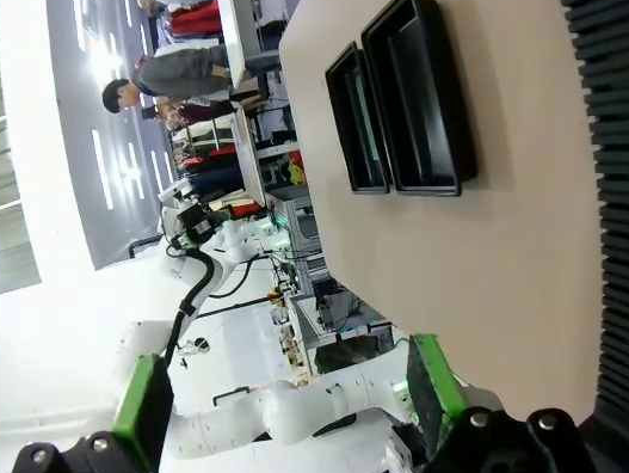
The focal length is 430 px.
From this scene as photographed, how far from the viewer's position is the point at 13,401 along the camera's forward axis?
11.709 ft

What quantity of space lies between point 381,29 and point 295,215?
221.3cm

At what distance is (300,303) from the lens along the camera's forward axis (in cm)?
311.6

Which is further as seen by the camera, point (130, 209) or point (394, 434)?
point (130, 209)

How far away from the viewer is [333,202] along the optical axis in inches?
34.88

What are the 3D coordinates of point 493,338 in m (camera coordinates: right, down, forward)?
(0.180, 0.102, 0.401)

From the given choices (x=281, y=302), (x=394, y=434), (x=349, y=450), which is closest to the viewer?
(x=394, y=434)

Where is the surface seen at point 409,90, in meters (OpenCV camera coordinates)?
(0.103, -0.157, 0.440)

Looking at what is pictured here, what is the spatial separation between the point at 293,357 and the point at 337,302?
0.805 meters

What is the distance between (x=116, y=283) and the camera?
3.978 metres

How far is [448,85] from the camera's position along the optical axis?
13.54 inches

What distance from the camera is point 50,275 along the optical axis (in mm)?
3803

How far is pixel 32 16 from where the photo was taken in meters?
3.447

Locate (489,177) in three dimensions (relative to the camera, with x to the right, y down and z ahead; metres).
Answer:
(0.151, -0.051, 0.349)

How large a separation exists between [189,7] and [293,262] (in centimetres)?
456.1

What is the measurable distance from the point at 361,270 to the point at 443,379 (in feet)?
2.291

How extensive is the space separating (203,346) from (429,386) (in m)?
2.907

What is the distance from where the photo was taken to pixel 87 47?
187.91 inches

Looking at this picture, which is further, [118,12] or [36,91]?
[118,12]

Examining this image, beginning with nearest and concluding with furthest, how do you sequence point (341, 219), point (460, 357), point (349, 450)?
point (460, 357)
point (341, 219)
point (349, 450)

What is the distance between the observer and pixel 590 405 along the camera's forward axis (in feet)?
0.877

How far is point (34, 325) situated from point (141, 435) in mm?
4631

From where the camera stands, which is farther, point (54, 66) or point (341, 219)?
point (54, 66)
